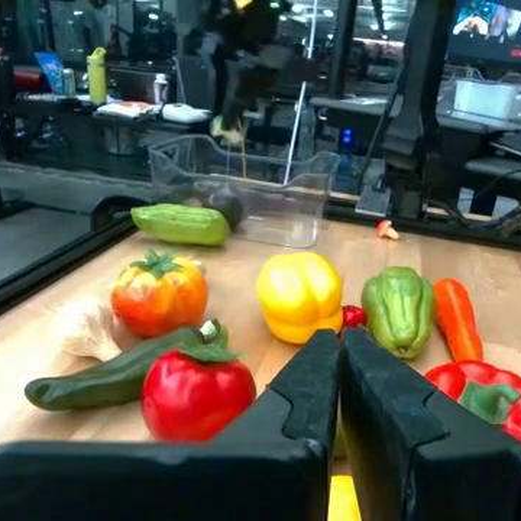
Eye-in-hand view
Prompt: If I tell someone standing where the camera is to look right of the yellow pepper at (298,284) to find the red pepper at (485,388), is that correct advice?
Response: yes

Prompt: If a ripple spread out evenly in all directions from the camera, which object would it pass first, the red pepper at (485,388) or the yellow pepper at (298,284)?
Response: the red pepper

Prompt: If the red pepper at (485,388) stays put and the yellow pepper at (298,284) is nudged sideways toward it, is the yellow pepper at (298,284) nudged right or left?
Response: right

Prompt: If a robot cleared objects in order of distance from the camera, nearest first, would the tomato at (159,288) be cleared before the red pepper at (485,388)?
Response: no

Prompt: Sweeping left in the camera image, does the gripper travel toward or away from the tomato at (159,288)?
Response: toward

